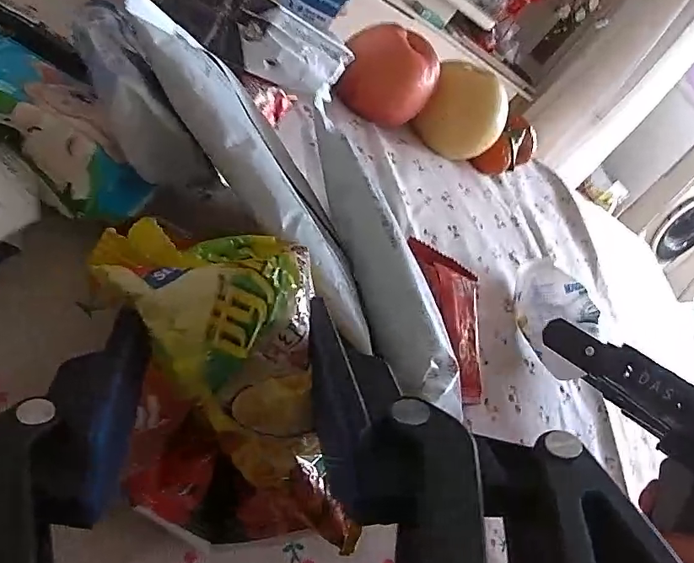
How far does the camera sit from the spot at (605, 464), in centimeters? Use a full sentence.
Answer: In camera coordinates, the spot at (605, 464) has a depth of 32.1 centimeters.
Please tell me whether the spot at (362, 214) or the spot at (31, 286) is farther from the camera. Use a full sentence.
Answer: Of the spot at (362, 214) and the spot at (31, 286), the more distant from the viewpoint is the spot at (362, 214).
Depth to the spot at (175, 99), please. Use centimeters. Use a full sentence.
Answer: The distance from the camera to the spot at (175, 99) is 14.2 centimeters.
